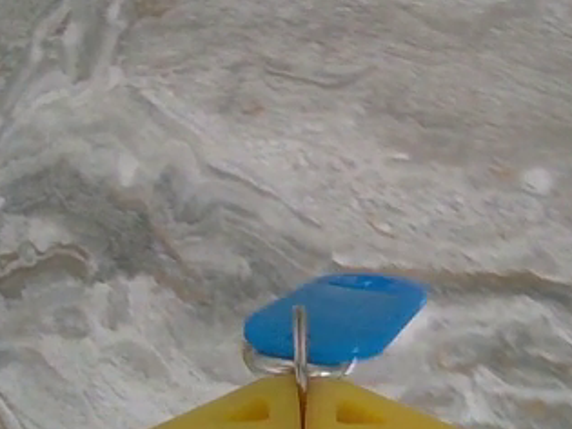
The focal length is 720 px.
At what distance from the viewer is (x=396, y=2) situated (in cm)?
28.8

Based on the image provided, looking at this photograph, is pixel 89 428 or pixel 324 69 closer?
pixel 324 69

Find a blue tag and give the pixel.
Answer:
(336,317)

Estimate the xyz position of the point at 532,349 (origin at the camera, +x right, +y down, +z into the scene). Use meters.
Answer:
(0.093, 0.050, 0.272)

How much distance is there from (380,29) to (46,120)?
166 millimetres

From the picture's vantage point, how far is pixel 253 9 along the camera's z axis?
308 mm

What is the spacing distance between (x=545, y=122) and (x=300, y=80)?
101 mm

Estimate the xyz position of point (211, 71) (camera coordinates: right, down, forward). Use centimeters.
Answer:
(-3.3, -6.4, 31.4)

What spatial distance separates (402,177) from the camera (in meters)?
0.29

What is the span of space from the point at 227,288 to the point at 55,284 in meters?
0.09

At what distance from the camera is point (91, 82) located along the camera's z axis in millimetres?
334

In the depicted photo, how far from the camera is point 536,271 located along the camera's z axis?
0.891ft

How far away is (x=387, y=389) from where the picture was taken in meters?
0.29

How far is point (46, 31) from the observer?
34.2 cm

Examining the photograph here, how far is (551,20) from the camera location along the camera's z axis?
269 millimetres

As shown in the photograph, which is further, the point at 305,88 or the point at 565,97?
the point at 305,88

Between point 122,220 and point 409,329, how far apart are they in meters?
0.14

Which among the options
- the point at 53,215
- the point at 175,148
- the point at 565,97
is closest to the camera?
the point at 565,97
